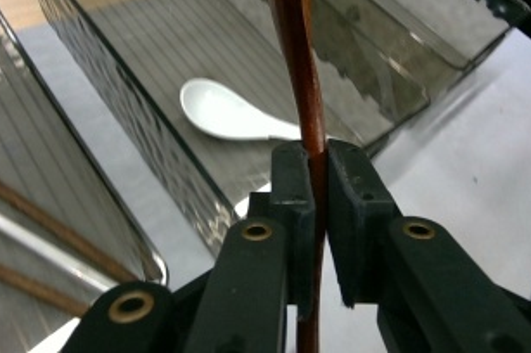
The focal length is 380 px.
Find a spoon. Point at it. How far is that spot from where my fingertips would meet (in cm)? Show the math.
Where the fingertips would meet: at (315, 170), depth ≈ 11.4 cm
Spoon: at (223, 115), depth ≈ 26.4 cm
Forward = object depth - fingertip depth = 26.4 - 11.4 = 15.0 cm
Right of the fingertips ≈ -5.1 cm
Down from the fingertips ≈ -2.9 cm
Straight-line distance = sqrt(forward^2 + right^2 + down^2) = sqrt(15.0^2 + (-5.1)^2 + (-2.9)^2) = 16.1 cm
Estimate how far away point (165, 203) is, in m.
0.239
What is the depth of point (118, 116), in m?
0.250
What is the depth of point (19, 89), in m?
0.253
